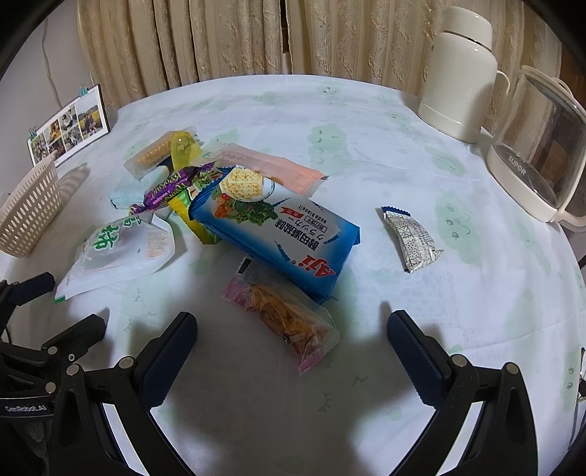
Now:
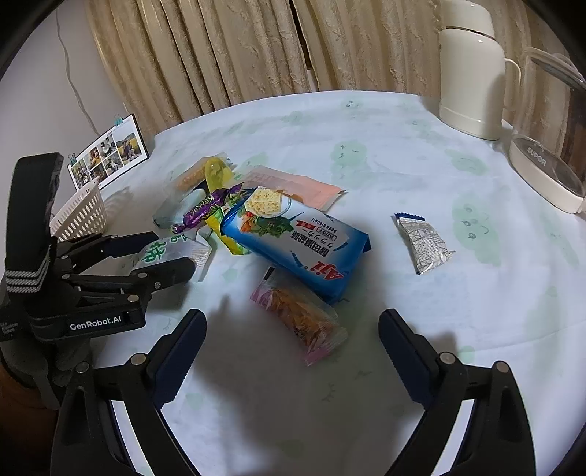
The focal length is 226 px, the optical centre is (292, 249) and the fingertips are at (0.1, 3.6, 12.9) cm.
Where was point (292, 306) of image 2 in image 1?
[279, 308]
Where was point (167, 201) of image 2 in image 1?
[125, 178]
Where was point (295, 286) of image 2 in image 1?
[279, 283]
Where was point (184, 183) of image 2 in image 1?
[146, 159]
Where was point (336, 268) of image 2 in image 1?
[327, 264]
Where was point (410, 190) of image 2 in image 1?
[393, 182]
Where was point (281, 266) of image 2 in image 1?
[263, 259]
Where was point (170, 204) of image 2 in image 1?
[128, 181]
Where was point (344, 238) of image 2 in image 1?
[335, 230]
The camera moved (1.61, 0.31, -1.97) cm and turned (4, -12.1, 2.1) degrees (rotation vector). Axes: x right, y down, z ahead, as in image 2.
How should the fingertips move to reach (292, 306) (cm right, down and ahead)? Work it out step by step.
Same point in image 1: (279, 308)
Lens distortion: small
Corrected for the turn = (279, 308) rotated by (-4, 12.1, -2.1) degrees = (330, 326)
Disparity in x = 330 - 292 = 38 px
Pixels from centre = 330 - 292 = 38 px
Depth = (focal length * move right - pixels from centre * move ahead) / disparity = (226 * 1.61 - 38 * (-1.97)) / 38 = (363.86 - (-74.86)) / 38 = 438.72 / 38 = 11.5 cm
Right of the camera = (x - centre x) * depth / focal length = (292 - 292) * 11.5 / 226 = 0.0 cm
Down from the camera = (y - centre y) * depth / focal length = (306 - 249) * 11.5 / 226 = 2.9 cm
Offset = (right, down, depth) - fingertips = (0.0, 2.9, 11.5) - (0.1, 3.6, 12.9) = (-0.1, -0.7, -1.4) cm
Would closing now pinch that exact spot? yes
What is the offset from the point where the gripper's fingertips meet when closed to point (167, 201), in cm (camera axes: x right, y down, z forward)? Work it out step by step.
Same point in image 1: (125, 178)
Lens distortion: too large to triangulate
Depth by eye ~ 23.0 cm
Right of the camera ~ -14.6 cm
Down from the camera ~ -5.6 cm
Offset = (right, down, depth) - fingertips = (-14.6, -5.6, 23.0) - (0.1, 3.6, 12.9) = (-14.7, -9.2, 10.1) cm
Would closing now pinch that exact spot? no
